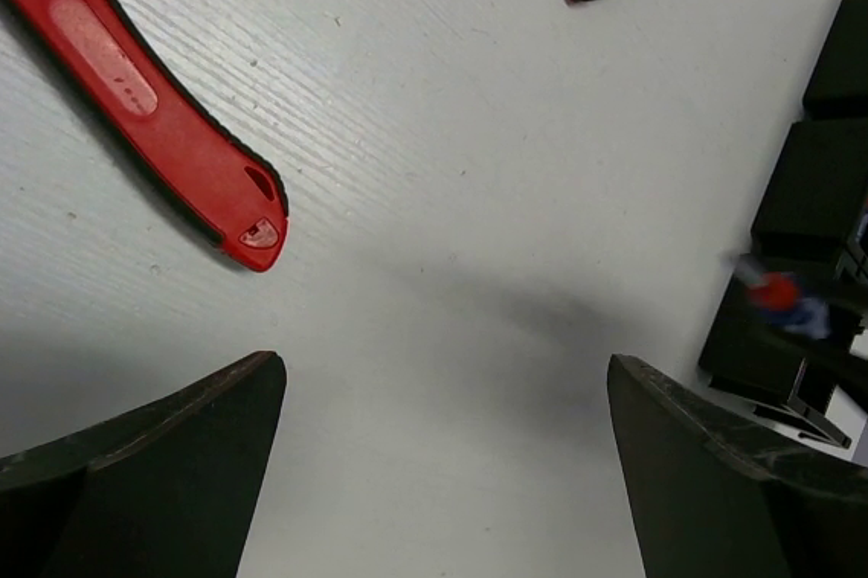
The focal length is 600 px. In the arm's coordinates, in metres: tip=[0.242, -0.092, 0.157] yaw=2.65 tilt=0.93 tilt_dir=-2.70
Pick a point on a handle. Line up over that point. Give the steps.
Handle: at (226, 189)
Spot straight below the gripper: (249, 291)
Error right in the picture ≈ -0.012 m
Error up in the picture ≈ 0.044 m
Picture right, in the arm's axes = (cos(yaw), sin(yaw)) = (cos(2.65), sin(2.65)) = (-0.882, 0.472)
Picture up, in the arm's axes = (-sin(yaw), cos(yaw)) = (-0.472, -0.882)
Move = error right × picture right + error up × picture up = -0.012 × (-0.882, 0.472) + 0.044 × (-0.472, -0.882) = (-0.010, -0.044) m
Goal = tip + move = (0.242, -0.092) + (-0.010, -0.044) = (0.232, -0.136) m
Distance to move = √((-0.010)² + (-0.044)²) = 0.045 m
Lined up to begin with (within 0.02 m)? 0.045 ≥ 0.02, so no
